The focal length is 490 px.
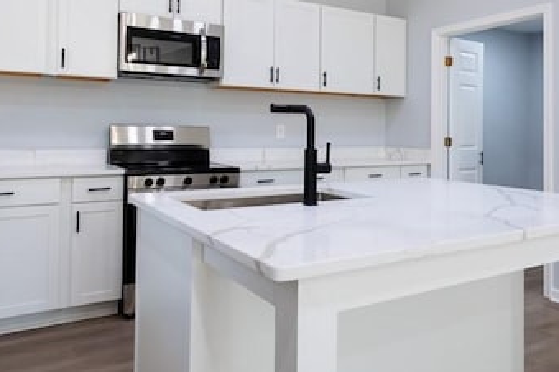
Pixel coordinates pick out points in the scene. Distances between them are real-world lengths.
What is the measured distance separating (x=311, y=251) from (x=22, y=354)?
2.23 m

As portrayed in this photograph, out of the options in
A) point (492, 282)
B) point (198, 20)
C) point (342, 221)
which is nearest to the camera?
point (342, 221)

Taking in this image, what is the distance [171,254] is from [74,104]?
230cm

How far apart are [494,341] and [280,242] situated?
1.38 meters

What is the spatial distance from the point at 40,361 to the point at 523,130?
17.9 feet

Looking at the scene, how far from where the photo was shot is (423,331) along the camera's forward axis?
1840 millimetres

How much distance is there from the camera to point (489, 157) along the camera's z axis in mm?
5376

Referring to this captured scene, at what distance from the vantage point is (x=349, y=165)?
3.97 meters

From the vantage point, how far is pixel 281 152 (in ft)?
14.1

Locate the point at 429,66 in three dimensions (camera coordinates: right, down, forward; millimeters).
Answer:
(1365, -1083, 4276)

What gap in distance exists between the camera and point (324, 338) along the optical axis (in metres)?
1.04

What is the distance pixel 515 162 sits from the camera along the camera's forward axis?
571 cm

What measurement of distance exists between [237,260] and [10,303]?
231 cm

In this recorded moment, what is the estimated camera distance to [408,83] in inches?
178

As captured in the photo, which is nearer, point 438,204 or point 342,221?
point 342,221

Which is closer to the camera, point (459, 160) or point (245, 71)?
point (245, 71)

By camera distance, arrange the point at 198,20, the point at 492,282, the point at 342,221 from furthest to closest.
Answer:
the point at 198,20 > the point at 492,282 > the point at 342,221

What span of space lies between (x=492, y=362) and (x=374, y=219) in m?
1.09

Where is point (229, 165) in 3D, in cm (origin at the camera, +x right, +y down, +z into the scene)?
(-38, -17, 381)

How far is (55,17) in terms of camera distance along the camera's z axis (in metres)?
3.00

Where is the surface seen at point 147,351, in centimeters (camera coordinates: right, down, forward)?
(-46, 56, 180)

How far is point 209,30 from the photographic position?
3425mm
